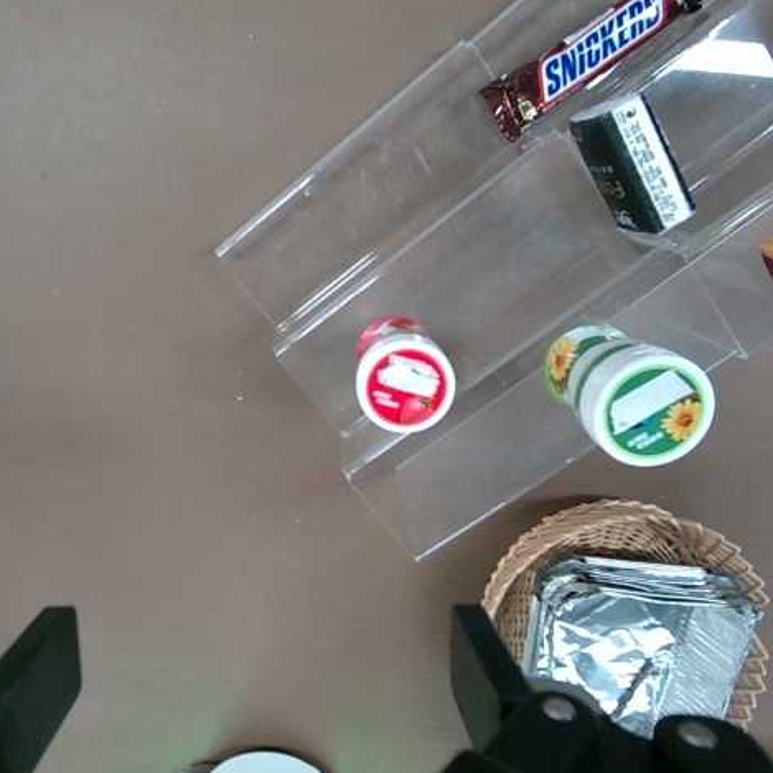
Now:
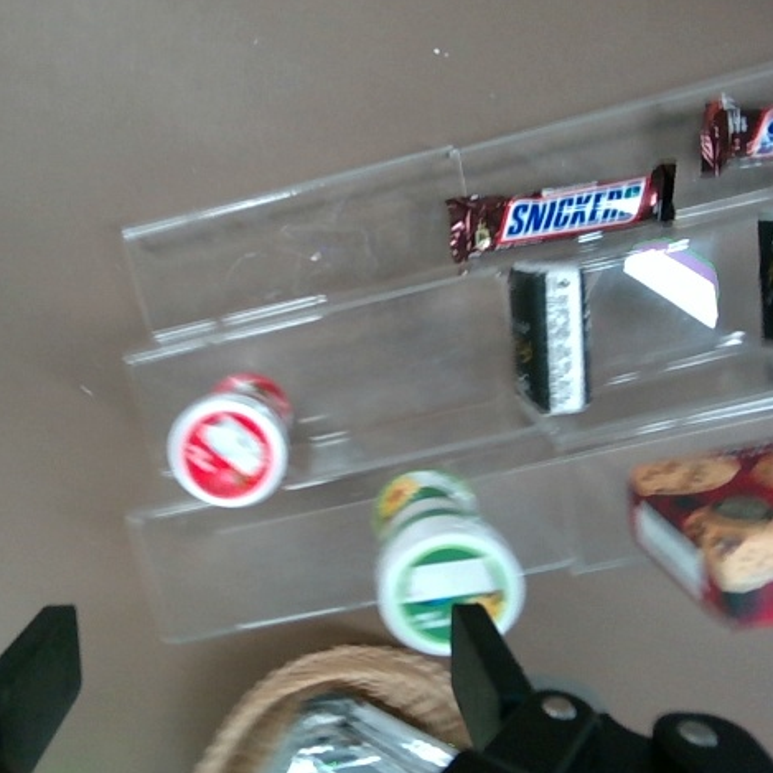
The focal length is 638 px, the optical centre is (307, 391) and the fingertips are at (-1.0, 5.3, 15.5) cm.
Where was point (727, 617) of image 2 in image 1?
out of view
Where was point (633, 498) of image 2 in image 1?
out of view
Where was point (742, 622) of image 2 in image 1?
out of view
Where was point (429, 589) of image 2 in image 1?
[633, 415]
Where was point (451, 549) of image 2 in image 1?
[638, 374]
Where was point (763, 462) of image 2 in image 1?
out of view
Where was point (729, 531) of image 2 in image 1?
out of view
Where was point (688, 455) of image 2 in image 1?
out of view
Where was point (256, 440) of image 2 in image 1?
[424, 365]
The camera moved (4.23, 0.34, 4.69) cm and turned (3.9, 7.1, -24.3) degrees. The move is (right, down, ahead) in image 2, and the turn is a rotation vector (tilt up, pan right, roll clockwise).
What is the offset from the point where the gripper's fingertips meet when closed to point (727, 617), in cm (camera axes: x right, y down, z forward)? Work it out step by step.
Match in image 1: out of view, so can't triangulate
Depth by eye ≈ 25.3 cm
Right of the camera ≈ 16.9 cm
Down from the camera ≈ 9.1 cm
From the fingertips = (right, down, depth) − fingertips = (16.9, 9.1, 25.3) − (-1.0, 5.3, 15.5) = (17.9, 3.8, 9.8) cm
Would the fingertips close on that exact spot? no
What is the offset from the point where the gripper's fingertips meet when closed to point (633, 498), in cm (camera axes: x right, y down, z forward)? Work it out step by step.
Match in image 1: out of view, so can't triangulate
Depth by eye ≈ 31.7 cm
Right of the camera ≈ 16.4 cm
Down from the camera ≈ 5.4 cm
From the fingertips = (right, down, depth) − fingertips = (16.4, 5.4, 31.7) − (-1.0, 5.3, 15.5) = (17.4, 0.1, 16.2) cm
Would the fingertips close on that exact spot? no
